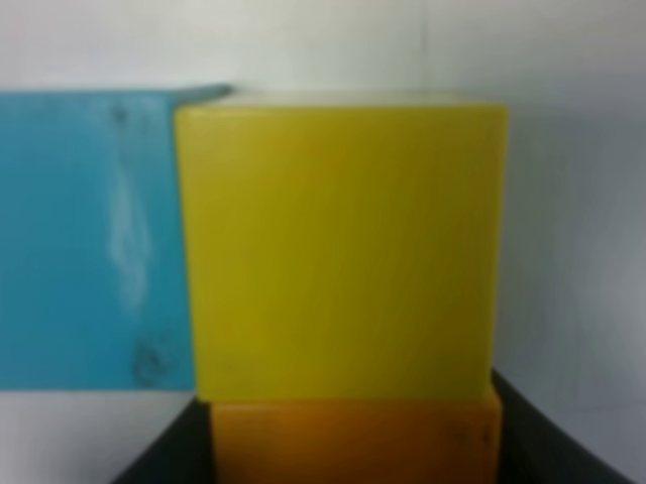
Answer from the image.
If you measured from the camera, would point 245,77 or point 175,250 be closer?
Point 175,250.

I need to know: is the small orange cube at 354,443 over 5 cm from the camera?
Yes.

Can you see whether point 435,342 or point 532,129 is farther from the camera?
Point 532,129.

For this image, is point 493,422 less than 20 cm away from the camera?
Yes.

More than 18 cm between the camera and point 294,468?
No.

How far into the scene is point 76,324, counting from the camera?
8.4 cm.

